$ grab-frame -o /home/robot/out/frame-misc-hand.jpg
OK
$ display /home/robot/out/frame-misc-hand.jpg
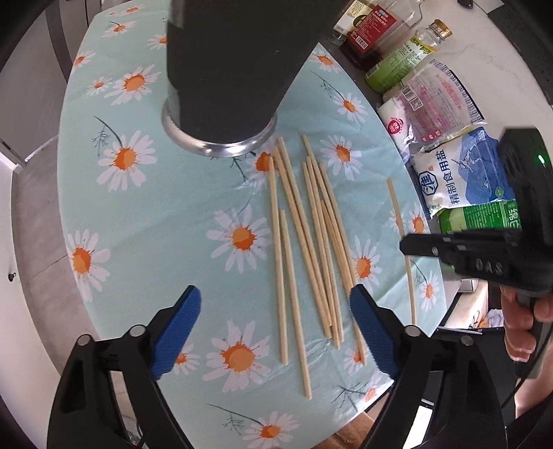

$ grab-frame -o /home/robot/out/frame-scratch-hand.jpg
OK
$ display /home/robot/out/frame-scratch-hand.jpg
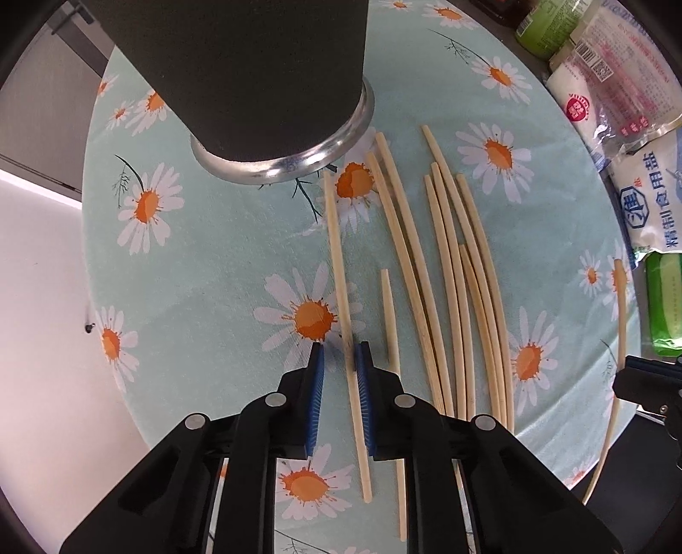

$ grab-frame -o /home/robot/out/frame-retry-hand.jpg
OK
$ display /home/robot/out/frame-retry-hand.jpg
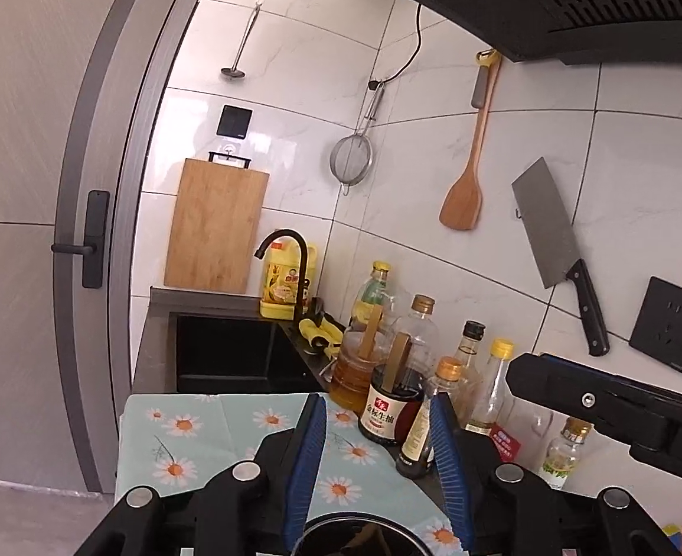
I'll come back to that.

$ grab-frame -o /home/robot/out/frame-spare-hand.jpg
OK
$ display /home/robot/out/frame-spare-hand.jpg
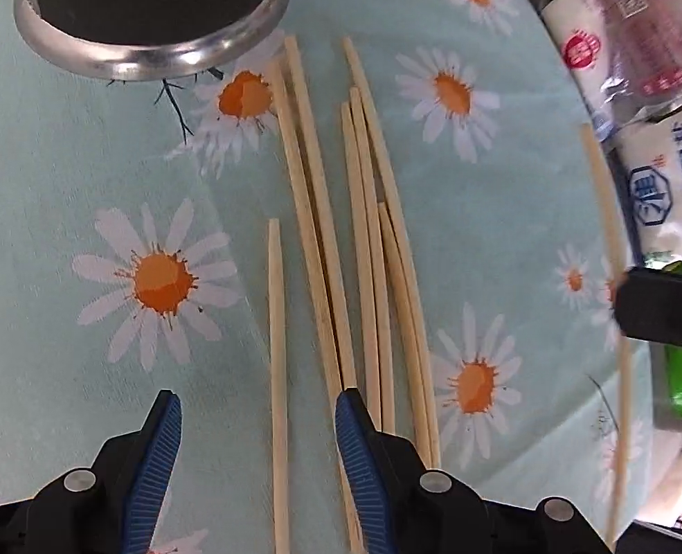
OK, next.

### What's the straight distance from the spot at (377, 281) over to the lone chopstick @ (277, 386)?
Approx. 5.2 cm.

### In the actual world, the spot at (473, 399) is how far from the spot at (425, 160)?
Approx. 10.3 cm.

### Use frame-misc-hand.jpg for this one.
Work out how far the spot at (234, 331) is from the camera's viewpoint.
Approx. 16.1 cm.

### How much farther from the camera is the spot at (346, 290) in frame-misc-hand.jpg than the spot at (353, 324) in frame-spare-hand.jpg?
5.1 cm.

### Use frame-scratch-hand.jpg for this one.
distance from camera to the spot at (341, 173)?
Approx. 13.3 cm.

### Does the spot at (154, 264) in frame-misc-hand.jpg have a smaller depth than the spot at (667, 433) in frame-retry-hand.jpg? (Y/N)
N.

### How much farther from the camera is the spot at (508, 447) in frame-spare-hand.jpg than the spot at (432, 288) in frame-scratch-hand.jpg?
5.1 cm.

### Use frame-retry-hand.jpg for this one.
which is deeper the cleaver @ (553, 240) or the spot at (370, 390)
The spot at (370, 390).

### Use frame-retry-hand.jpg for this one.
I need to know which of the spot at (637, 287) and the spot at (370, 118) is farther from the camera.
The spot at (370, 118).

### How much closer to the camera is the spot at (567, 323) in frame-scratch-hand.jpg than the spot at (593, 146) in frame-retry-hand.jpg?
26.7 cm.

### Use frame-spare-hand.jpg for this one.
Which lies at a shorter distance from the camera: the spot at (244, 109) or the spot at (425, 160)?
The spot at (244, 109).

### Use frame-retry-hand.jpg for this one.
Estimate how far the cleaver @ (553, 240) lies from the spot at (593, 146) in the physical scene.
Approx. 15.3 cm.

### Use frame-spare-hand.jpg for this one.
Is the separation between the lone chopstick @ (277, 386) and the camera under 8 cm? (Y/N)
N.

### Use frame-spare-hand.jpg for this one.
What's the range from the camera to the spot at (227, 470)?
Approx. 13.1 cm.

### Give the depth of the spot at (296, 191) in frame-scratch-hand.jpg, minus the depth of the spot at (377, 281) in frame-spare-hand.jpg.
-2.4 cm.

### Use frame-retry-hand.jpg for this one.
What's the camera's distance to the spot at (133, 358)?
Approx. 100.5 cm.

